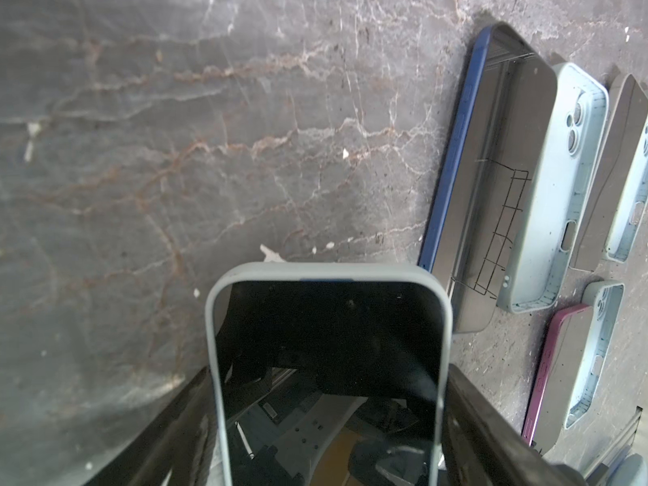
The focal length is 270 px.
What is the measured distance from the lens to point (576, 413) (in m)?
0.31

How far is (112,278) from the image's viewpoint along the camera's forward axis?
0.08 meters

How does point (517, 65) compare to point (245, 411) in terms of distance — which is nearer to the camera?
point (245, 411)

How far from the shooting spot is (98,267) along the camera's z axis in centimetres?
7.6

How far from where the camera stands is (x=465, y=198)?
13.6 cm

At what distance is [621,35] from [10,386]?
1.278ft

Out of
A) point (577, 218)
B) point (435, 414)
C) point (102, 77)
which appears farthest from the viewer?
point (577, 218)

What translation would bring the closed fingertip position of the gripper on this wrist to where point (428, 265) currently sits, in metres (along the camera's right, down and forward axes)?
(0.051, -0.036, 0.038)

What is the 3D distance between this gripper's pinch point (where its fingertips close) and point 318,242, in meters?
0.05

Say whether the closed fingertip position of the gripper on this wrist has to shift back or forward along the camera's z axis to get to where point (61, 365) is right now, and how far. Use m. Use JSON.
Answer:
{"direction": "back", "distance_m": 0.019}

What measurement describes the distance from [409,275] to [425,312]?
0.01 m

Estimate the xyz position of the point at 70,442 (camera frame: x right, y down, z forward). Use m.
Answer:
(-0.073, 0.053, 0.082)

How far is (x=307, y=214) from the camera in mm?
103

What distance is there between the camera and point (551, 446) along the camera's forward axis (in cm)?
28.2

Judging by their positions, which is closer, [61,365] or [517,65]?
[61,365]

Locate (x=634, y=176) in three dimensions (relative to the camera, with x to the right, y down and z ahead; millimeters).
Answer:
(321, -64, 270)

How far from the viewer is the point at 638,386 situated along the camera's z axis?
49.7 cm

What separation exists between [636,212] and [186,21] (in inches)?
17.56

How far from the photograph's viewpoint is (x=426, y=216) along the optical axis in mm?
135

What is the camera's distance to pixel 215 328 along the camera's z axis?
0.09 meters

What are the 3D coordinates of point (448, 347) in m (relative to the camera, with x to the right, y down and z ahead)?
(0.038, 0.029, 0.082)

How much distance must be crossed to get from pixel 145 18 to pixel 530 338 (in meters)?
0.30

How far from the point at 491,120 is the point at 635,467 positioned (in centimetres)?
73.8

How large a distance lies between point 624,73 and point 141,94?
0.32 m

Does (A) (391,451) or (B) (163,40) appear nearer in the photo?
(B) (163,40)

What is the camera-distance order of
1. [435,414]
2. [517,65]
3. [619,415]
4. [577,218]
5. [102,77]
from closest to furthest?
1. [102,77]
2. [435,414]
3. [517,65]
4. [577,218]
5. [619,415]

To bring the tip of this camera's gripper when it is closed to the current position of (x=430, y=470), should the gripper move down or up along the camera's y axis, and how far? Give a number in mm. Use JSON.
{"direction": "down", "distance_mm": 24}
